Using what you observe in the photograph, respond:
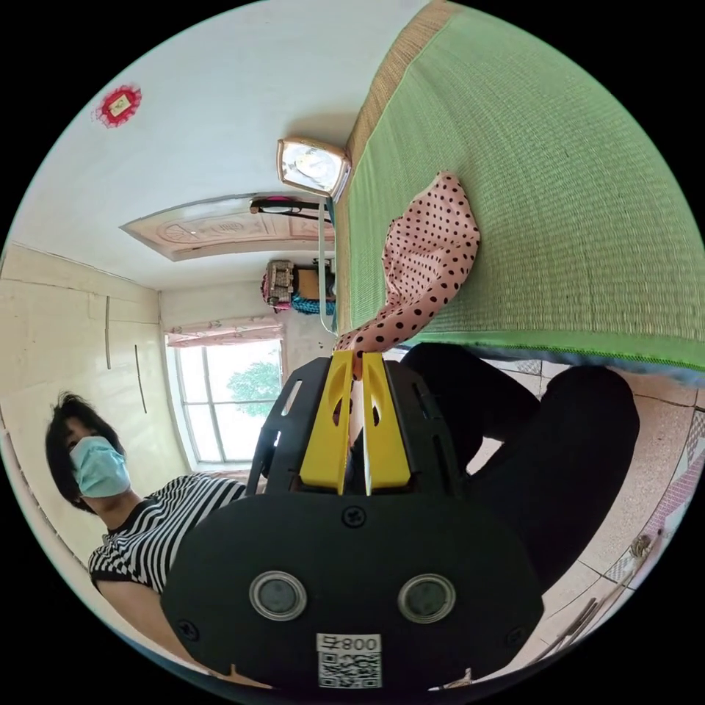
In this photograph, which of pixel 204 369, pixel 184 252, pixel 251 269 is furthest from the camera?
pixel 204 369

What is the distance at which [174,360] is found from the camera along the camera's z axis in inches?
133.78

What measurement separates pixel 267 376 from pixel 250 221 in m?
2.975

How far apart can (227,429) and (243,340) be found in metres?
2.142

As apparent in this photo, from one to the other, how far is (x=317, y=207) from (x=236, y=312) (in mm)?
2833

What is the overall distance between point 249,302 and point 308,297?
1.384 meters

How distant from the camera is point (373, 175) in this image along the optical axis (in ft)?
1.999

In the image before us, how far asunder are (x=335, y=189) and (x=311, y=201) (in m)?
0.413

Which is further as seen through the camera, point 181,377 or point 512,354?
point 181,377

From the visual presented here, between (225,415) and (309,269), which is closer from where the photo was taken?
(309,269)

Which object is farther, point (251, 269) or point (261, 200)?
point (251, 269)

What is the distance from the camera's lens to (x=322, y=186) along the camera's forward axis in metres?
1.130

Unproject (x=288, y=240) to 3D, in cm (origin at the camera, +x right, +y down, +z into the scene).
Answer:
(-88.0, -151.8, 234.6)

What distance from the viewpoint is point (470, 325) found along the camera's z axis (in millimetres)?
297

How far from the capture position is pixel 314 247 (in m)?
2.495

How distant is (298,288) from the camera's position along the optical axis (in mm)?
2897

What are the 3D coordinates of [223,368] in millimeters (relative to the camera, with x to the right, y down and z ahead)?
(-2713, 221, 3715)

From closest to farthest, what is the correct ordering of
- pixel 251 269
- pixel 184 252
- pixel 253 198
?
pixel 253 198
pixel 184 252
pixel 251 269

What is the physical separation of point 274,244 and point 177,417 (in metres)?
4.057

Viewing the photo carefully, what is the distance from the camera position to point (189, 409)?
11.921ft

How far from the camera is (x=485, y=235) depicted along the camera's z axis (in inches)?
9.44

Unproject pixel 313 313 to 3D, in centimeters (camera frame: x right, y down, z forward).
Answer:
(-76.8, -78.2, 360.6)

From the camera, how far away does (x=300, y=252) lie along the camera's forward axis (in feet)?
8.294
